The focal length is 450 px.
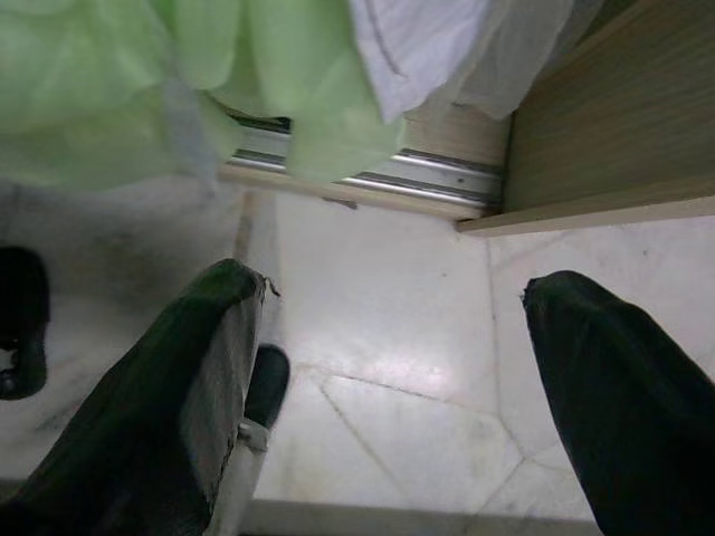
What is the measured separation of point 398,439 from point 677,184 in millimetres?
500

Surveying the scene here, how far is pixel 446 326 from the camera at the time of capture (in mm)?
660

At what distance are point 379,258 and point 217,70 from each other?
0.431 metres

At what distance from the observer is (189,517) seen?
6.5 cm

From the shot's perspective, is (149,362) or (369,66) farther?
(369,66)

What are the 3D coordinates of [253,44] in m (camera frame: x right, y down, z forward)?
(-0.049, -0.101, 0.208)

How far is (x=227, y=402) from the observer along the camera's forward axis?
76 mm

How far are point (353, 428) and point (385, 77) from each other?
54.4 centimetres

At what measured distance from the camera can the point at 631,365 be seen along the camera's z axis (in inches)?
2.57

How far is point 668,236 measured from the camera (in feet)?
2.339

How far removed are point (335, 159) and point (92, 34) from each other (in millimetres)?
141

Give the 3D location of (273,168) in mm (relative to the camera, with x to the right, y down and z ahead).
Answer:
(-100, -110, 523)

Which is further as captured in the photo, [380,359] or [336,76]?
[380,359]

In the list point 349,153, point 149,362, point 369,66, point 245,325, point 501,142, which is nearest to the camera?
point 149,362

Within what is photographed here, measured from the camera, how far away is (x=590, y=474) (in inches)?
2.96

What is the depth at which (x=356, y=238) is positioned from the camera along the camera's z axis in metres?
0.629

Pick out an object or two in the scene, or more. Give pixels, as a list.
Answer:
- metal wardrobe track (369, 178)

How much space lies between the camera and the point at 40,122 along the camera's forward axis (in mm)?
246
